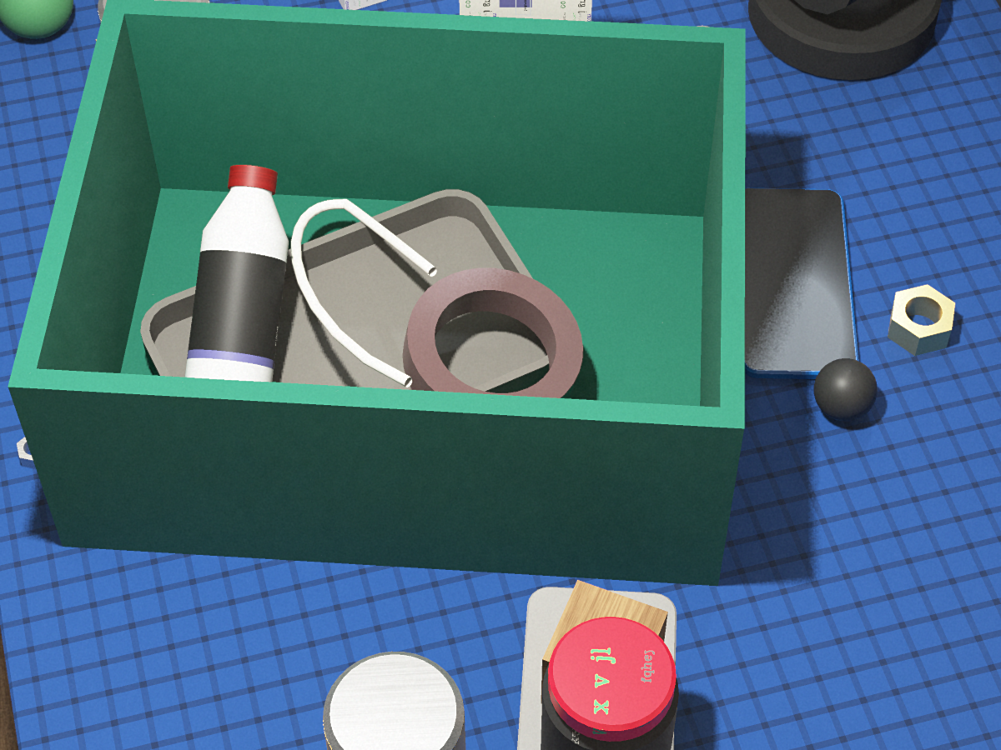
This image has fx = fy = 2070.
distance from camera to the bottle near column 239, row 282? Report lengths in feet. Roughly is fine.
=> 4
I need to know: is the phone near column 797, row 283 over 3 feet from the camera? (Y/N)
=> Y
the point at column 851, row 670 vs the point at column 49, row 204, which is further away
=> point at column 49, row 204
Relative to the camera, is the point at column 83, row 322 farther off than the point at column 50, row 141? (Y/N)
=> N
